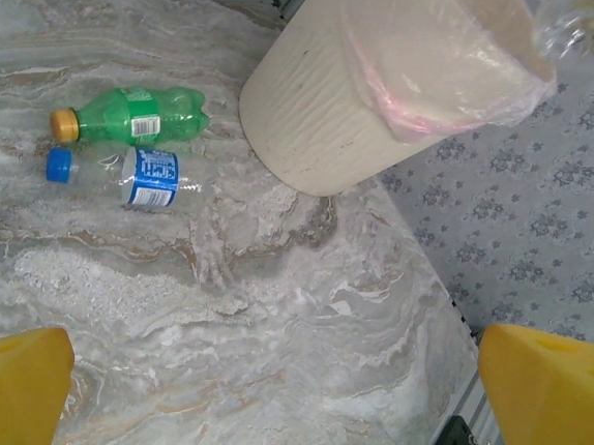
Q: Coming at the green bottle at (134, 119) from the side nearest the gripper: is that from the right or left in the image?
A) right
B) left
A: A)
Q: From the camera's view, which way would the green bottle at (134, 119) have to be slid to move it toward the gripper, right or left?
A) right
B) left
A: A)
